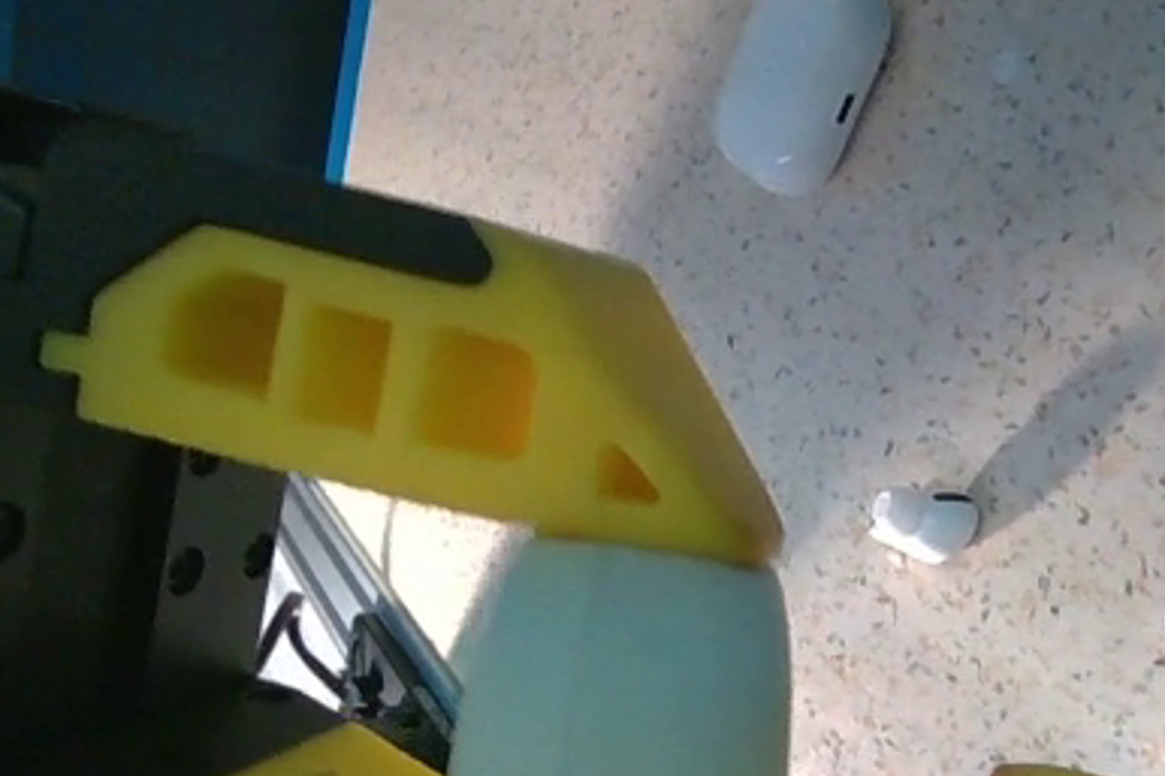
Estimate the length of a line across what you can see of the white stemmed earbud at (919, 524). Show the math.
Actual span ≈ 2.3 cm
Edge pixels: (872, 521), (975, 529)
Apparent span = √((975 - 872)² + (529 - 521)²) = 103 px
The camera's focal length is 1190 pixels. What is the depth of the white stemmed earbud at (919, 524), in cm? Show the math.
Depth = focal length × actual span / apparent span = 1190 × 2.3 / 103 = 26.6 cm
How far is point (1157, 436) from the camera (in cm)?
23.3
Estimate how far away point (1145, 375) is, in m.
0.237
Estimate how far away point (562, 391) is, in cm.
10.1
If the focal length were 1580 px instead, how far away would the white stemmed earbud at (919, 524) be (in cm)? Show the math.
Depth = focal length × actual span / apparent span = 1580 × 2.3 / 103 = 35.3 cm
